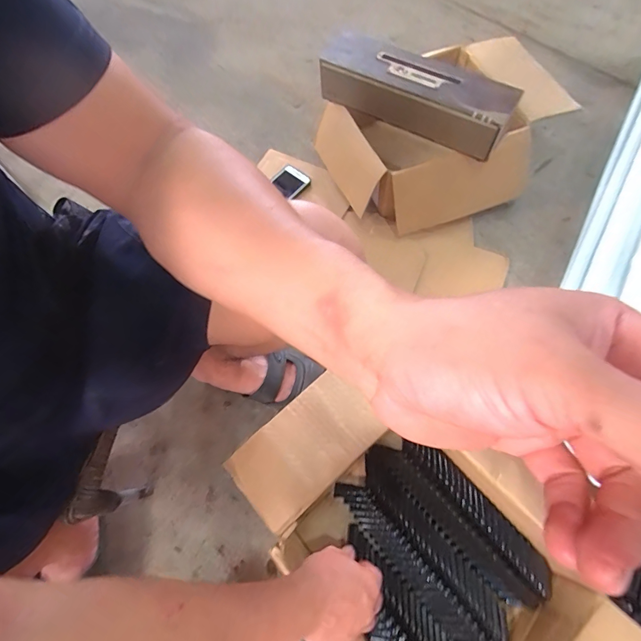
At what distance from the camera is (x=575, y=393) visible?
10.9 centimetres

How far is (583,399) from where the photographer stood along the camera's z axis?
0.355ft

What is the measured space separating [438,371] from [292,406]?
1.549ft

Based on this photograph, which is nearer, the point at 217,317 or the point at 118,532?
the point at 217,317

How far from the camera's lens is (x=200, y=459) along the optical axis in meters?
0.66

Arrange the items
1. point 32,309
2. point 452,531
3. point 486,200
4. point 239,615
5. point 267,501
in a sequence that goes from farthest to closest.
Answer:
point 486,200, point 452,531, point 267,501, point 32,309, point 239,615

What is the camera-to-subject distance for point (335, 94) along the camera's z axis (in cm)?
80.4

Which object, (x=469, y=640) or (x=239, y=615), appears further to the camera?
(x=469, y=640)

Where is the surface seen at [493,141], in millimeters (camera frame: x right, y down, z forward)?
(319, -331, 691)

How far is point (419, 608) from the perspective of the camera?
543 mm

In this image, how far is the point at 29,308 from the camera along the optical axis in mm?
358

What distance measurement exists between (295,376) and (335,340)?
518mm

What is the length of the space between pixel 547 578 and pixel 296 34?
1.55 metres

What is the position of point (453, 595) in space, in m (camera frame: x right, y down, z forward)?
(0.195, 0.404, 0.550)

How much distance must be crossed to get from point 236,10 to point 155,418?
1.47 metres

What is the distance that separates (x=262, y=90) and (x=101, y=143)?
3.287ft

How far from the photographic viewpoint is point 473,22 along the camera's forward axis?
1150 millimetres

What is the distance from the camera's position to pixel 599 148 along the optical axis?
2.924 ft

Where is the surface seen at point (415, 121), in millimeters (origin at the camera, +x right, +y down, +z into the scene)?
(186, -391, 735)

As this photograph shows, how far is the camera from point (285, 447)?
0.55 meters

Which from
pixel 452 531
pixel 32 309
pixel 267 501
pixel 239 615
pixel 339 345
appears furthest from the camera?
pixel 452 531

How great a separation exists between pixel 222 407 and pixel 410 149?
0.75 m

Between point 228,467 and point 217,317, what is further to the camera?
point 228,467
